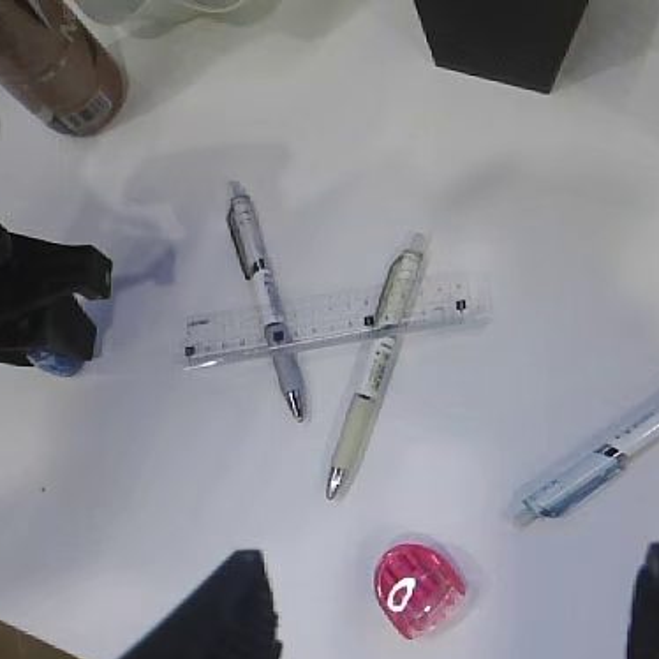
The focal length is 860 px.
> please estimate depth for the pink sharpener at (422, 592)
[millimeters]
approx. 404 millimeters
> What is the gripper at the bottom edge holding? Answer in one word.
Nothing
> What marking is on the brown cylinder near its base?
It has a barcode printed near its base.
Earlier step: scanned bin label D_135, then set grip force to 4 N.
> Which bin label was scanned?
The scanned bin label was D_135.
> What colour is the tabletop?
The tabletop is white.
